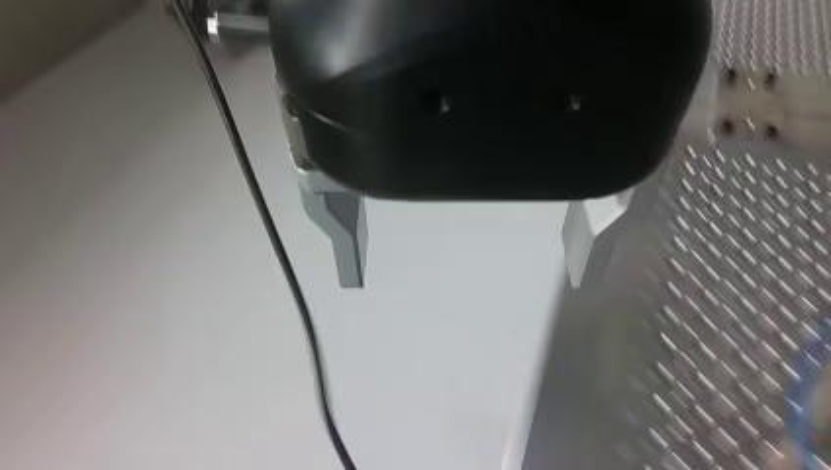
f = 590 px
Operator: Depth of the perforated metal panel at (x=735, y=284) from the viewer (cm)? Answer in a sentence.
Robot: From the lens, the perforated metal panel at (x=735, y=284) is about 35.8 cm away.
